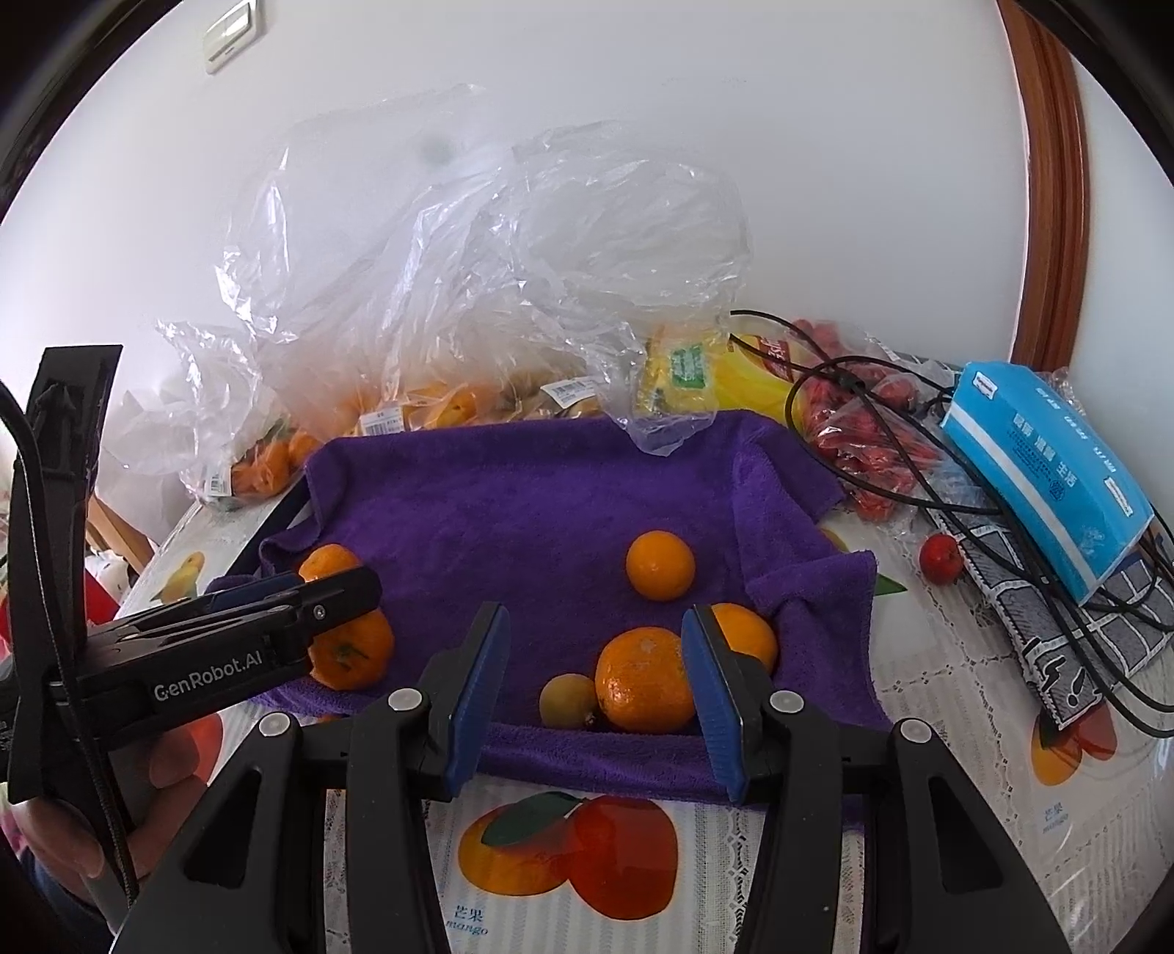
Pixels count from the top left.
Checking: how far is the small orange @ <660, 564> from the small yellow fruit @ <566, 701>? No need to be exact.
7 cm.
Range to the purple towel? No need to be exact.
29 cm.
Let me know whether the small orange exceeds 1 cm in width. (yes/no)
Yes.
How far is the small red fruit @ <941, 557> from the purple towel @ <527, 499>? No need to be exact.
25 cm.
